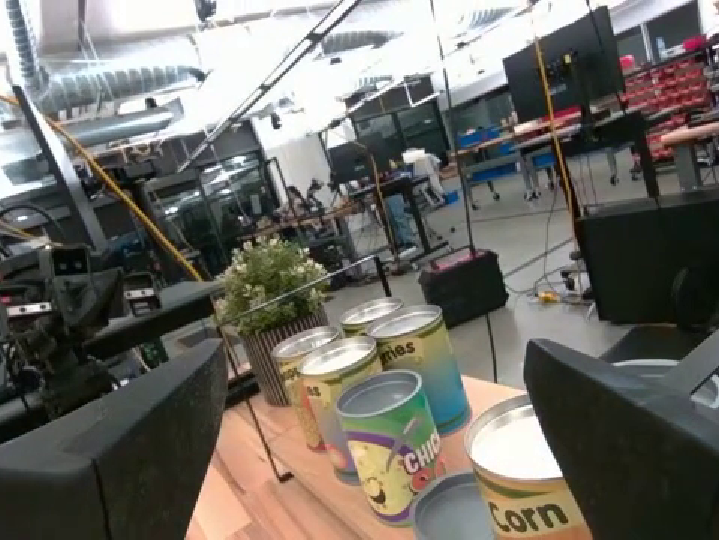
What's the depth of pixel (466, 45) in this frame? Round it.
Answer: 493cm
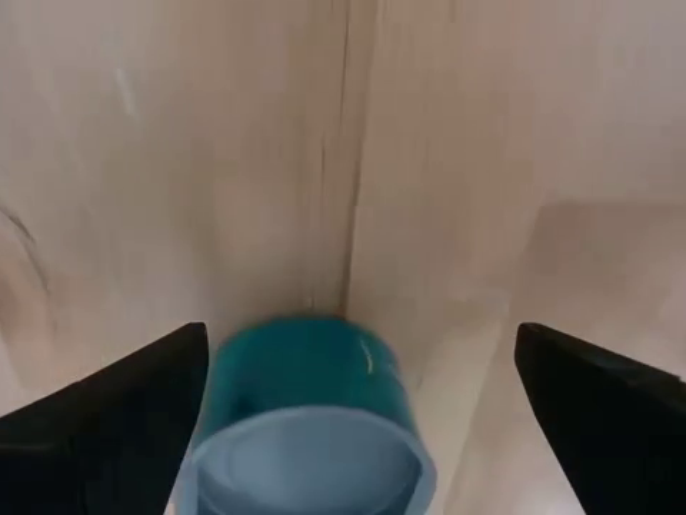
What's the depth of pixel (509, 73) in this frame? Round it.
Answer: 10cm
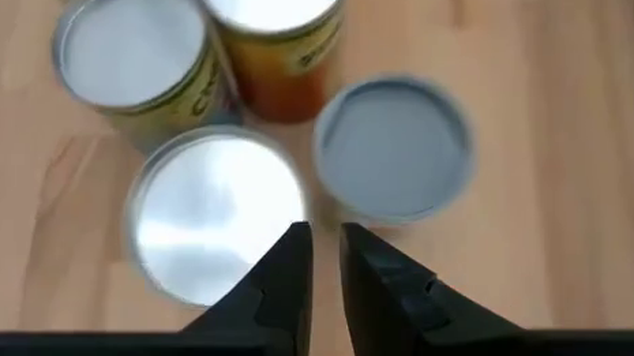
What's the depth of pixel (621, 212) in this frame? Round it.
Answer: 26cm
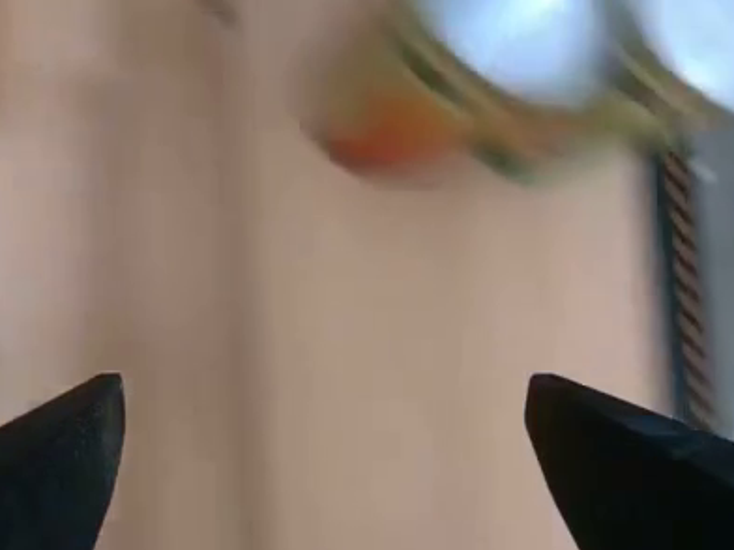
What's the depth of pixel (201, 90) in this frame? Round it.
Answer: 28cm
